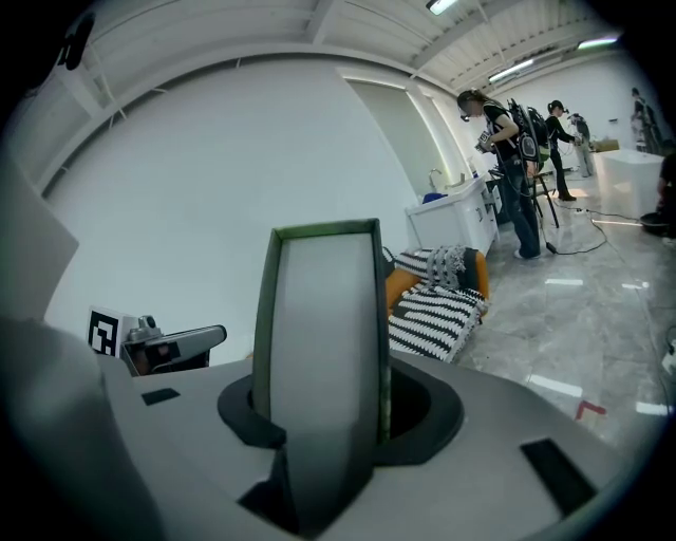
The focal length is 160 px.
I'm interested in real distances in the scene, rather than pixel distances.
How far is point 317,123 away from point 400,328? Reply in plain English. Looks like 1495 mm.
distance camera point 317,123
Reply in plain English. Maybe 959 mm.
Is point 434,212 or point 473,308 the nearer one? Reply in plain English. The nearer one is point 473,308.
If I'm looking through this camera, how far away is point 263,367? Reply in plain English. It's about 68 mm away.
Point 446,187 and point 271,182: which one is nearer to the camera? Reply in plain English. Point 271,182 is nearer.
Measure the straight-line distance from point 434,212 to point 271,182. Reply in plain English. Just about 1192 mm.
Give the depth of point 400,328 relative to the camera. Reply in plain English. Around 725 mm.
